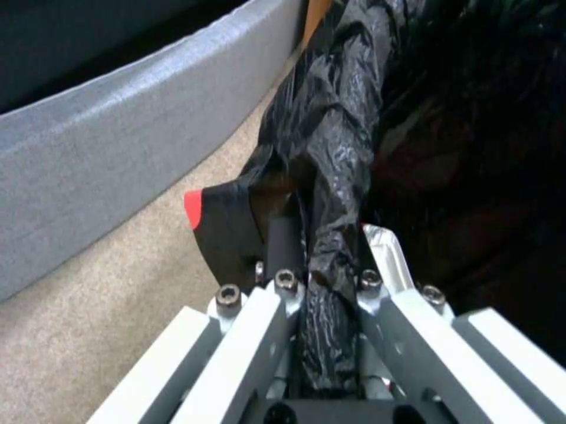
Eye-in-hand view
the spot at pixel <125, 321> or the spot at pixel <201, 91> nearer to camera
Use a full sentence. Comparing how far the spot at pixel <125, 321> and the spot at pixel <201, 91> are from the camera, the nearer is the spot at pixel <125, 321>.
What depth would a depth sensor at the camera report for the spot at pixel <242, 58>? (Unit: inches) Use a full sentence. In this image, the depth of the spot at pixel <242, 58> is roughly 22.5 inches.
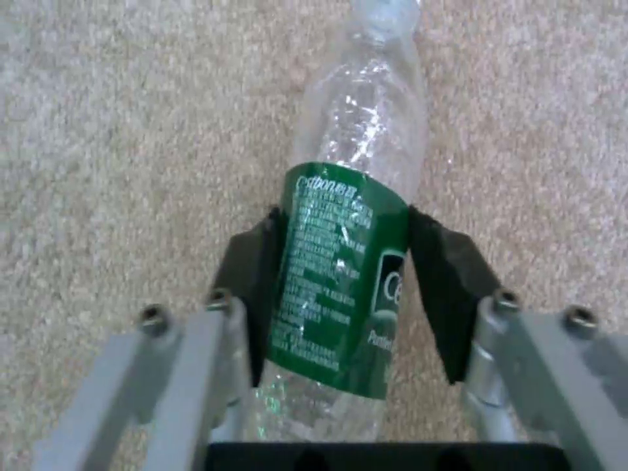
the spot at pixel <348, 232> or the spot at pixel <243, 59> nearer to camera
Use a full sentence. Comparing how far the spot at pixel <348, 232> and the spot at pixel <243, 59> are from the camera, the nearer is the spot at pixel <348, 232>.
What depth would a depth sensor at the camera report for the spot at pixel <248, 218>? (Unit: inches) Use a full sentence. In this image, the depth of the spot at pixel <248, 218> is roughly 6.1 inches.
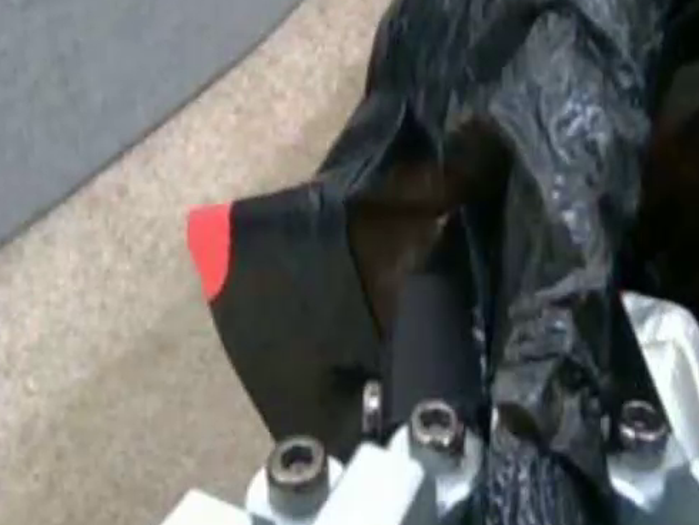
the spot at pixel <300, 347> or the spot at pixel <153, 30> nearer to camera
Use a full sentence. Comparing how far the spot at pixel <300, 347> and the spot at pixel <153, 30> are from the camera, the nearer is the spot at pixel <300, 347>.
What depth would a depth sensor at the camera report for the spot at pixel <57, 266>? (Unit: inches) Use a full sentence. In this image, the depth of the spot at pixel <57, 266> is roughly 19.6 inches.
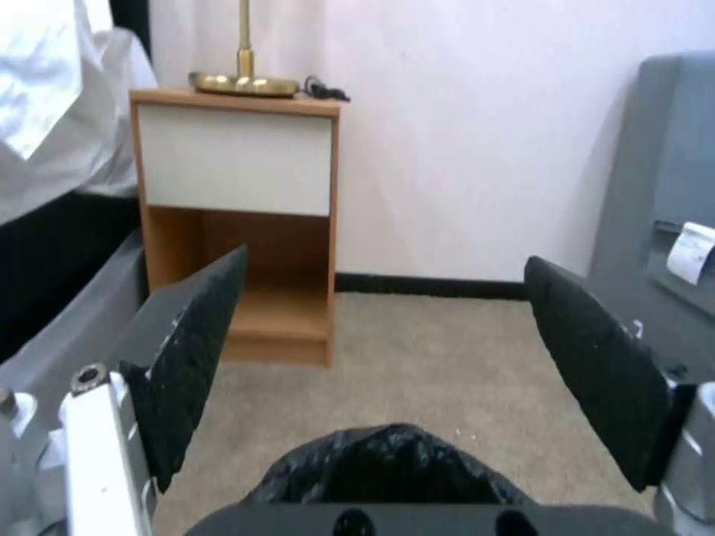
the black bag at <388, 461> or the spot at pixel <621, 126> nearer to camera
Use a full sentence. Comparing how far the black bag at <388, 461> and the spot at pixel <621, 126> are from the camera, the nearer is the black bag at <388, 461>.
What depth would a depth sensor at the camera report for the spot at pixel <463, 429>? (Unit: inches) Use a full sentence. In this image, the depth of the spot at pixel <463, 429> is roughly 28.3 inches.
